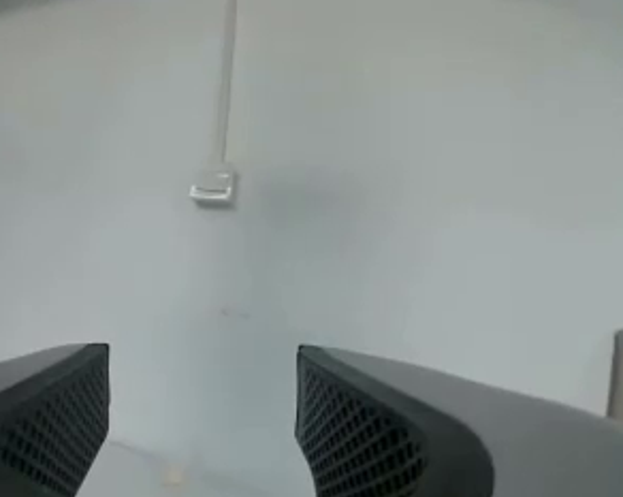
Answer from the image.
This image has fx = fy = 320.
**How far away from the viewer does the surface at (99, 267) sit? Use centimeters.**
61.6 cm

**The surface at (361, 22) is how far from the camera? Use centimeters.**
78.5 cm

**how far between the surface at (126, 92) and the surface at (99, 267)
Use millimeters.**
471 mm

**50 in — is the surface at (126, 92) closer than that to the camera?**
Yes

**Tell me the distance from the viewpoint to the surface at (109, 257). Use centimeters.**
62.2 cm

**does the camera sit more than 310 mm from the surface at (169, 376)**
Yes

